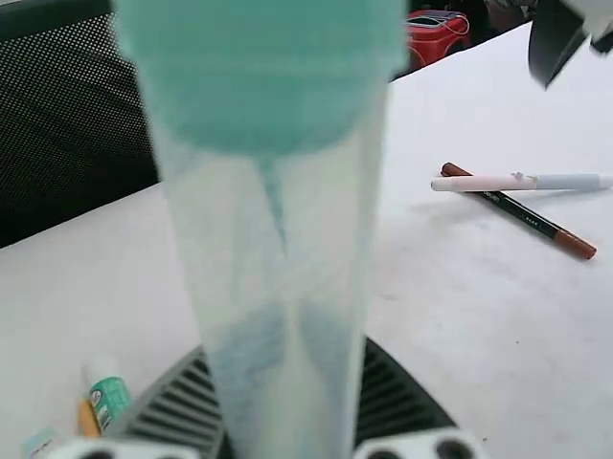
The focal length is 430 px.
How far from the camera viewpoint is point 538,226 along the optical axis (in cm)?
29.5

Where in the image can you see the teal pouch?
(278, 191)

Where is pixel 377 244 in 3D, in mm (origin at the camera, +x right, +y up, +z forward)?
(51, -10, 309)

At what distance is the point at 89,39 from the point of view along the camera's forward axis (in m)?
0.486

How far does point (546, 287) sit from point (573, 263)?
28 millimetres

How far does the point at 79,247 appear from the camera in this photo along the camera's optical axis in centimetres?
35.7

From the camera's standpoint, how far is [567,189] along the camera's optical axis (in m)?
0.321

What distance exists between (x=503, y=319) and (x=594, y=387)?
5.3cm

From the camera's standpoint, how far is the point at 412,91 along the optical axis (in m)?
0.487

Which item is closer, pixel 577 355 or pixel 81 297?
pixel 577 355

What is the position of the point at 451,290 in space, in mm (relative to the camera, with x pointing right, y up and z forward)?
(90, -38, 270)

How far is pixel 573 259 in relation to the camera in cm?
27.2

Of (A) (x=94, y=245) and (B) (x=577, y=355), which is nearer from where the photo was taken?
(B) (x=577, y=355)

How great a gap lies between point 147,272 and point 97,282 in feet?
0.121

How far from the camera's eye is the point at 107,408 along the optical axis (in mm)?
217

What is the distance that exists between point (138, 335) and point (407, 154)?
0.875 ft

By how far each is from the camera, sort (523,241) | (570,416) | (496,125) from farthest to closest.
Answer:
(496,125) > (523,241) > (570,416)

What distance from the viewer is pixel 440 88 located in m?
0.482
